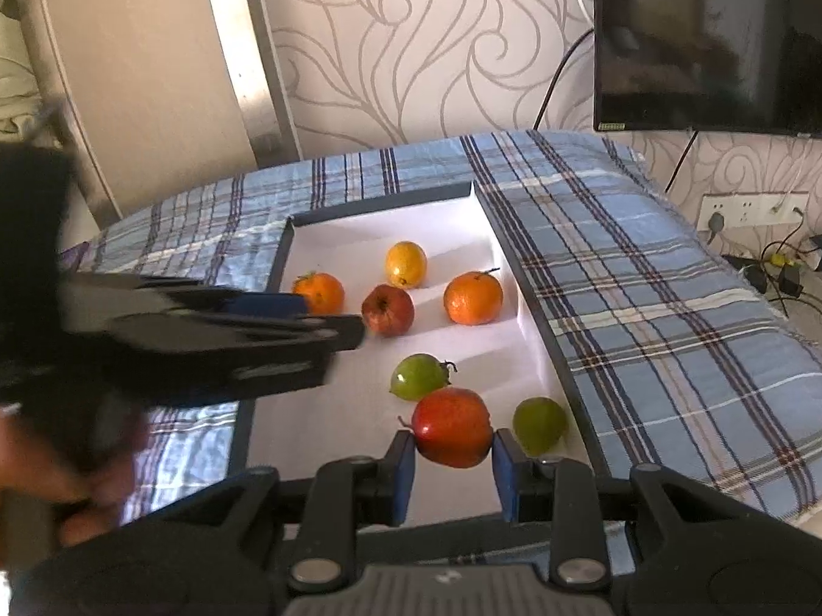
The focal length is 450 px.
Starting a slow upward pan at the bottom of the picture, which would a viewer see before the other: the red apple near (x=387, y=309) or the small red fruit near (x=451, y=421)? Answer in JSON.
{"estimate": "the small red fruit"}
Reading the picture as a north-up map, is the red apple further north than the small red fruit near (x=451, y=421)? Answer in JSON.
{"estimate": "yes"}
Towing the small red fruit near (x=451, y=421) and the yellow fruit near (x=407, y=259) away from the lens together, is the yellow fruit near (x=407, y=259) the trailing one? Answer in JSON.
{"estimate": "no"}
